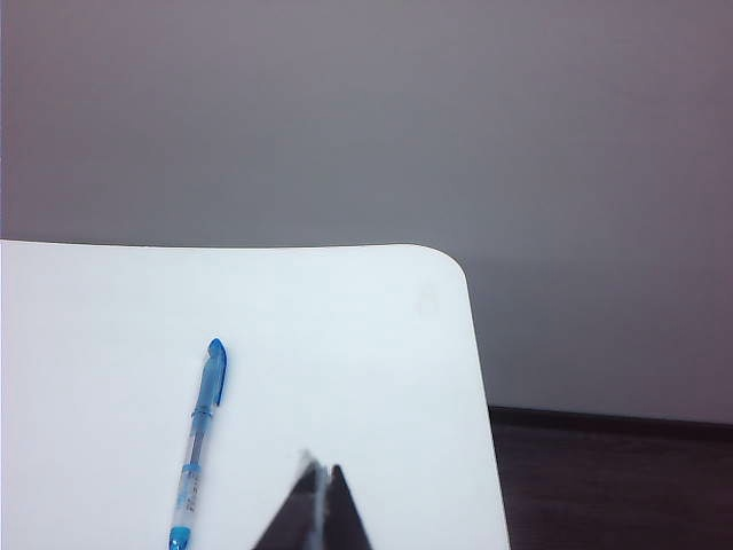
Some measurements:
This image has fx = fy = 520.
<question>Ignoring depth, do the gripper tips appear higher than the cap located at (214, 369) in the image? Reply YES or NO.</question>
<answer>NO</answer>
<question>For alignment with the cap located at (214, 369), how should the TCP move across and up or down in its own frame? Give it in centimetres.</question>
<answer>left by 10.6 centimetres; down by 16.6 centimetres</answer>
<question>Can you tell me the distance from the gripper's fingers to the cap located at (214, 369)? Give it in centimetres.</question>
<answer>approx. 28.9 centimetres</answer>
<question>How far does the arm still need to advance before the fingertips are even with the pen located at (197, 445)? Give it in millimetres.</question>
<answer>approx. 153 millimetres</answer>
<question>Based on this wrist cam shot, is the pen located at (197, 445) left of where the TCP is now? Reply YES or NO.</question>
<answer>YES</answer>
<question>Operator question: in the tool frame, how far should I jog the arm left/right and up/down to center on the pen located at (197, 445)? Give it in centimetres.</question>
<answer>left by 10.1 centimetres; down by 17.4 centimetres</answer>
